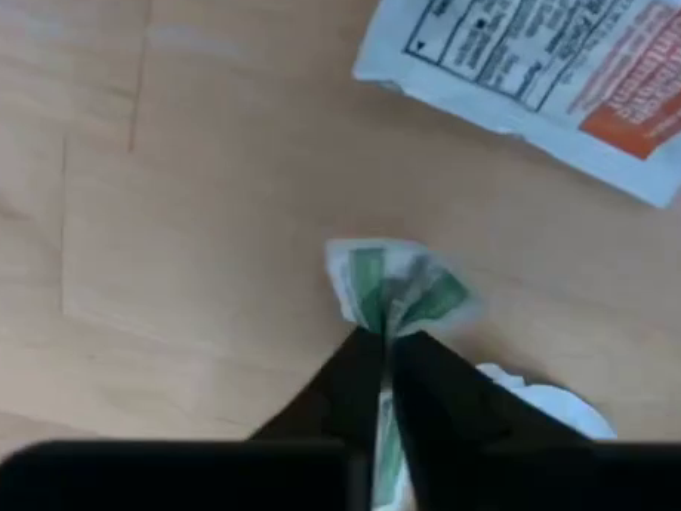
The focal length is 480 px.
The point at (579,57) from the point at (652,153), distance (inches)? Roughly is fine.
1

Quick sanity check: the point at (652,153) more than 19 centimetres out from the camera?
No

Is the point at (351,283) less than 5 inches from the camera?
Yes

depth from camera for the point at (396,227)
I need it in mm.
91

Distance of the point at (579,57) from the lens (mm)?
70

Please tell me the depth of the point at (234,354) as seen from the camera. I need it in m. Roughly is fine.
0.12

